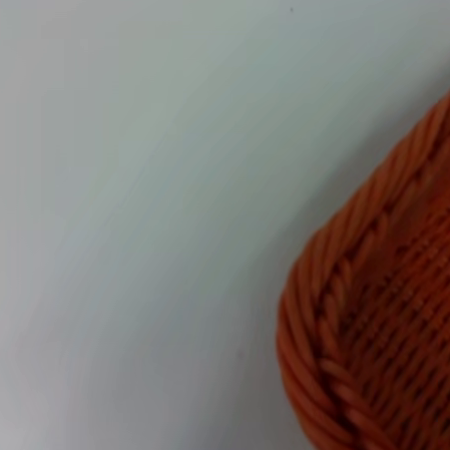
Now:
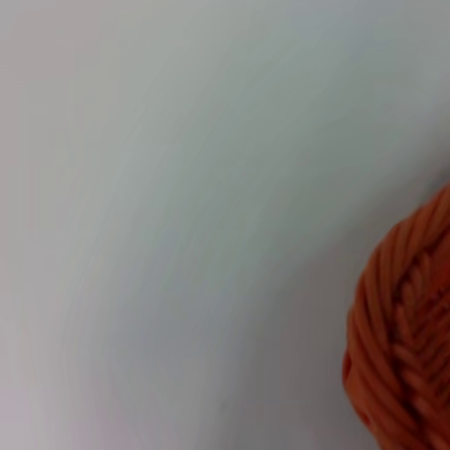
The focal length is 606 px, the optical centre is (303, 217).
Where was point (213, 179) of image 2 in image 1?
[267, 140]
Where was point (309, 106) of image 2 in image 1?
[370, 92]
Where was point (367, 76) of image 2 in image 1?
[428, 76]
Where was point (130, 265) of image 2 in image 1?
[176, 204]
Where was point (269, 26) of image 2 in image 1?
[344, 10]
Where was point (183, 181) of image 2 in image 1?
[239, 135]
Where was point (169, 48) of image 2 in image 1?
[248, 9]
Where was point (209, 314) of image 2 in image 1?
[242, 267]
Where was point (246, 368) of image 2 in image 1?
[270, 327]
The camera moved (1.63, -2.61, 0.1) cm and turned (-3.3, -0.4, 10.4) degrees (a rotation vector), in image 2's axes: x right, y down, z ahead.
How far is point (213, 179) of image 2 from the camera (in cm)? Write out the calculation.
In image 1: (267, 140)
Lens distortion: small
With the camera's turn undone = (267, 140) rotated by (3.3, 0.4, -10.4) degrees = (254, 112)
Parallax in y = 112 − 179 = -67 px
Pixels from centre = 112 − 217 = -105 px
Depth = (focal length × move down − pixels from centre × move ahead) ÷ parallax = (606 × (-2.61) − (-105) × 0.1) ÷ (-67) = (-1581.66 − (-10.5)) ÷ (-67) = -1571.16 ÷ (-67) = 23.5 cm
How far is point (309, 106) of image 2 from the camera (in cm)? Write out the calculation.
In image 1: (370, 92)
Lens distortion: small
With the camera's turn undone = (370, 92) rotated by (3.3, 0.4, -10.4) degrees = (348, 45)
Parallax in y = 45 − 106 = -61 px
Pixels from centre = 45 − 217 = -172 px
Depth = (focal length × move down − pixels from centre × move ahead) ÷ parallax = (606 × (-2.61) − (-172) × 0.1) ÷ (-61) = (-1581.66 − (-17.2)) ÷ (-61) = -1564.46 ÷ (-61) = 25.6 cm
